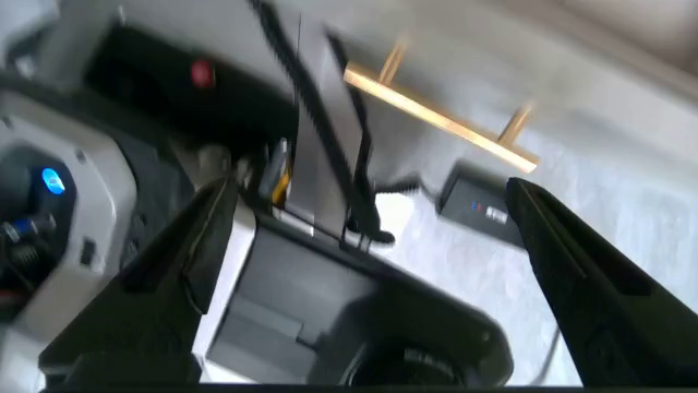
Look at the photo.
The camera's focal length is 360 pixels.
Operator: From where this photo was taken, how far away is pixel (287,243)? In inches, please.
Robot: Depth: 10.8 inches.
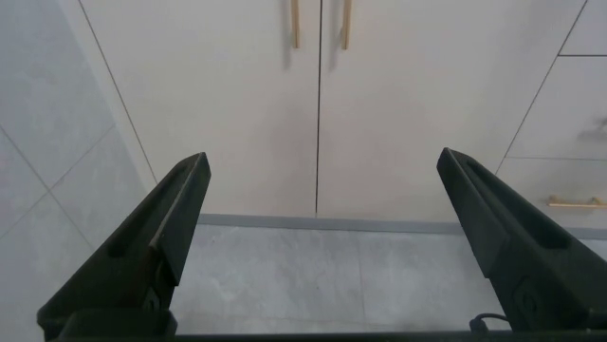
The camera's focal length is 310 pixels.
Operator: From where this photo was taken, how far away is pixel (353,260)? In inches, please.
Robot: Depth: 35.8 inches.
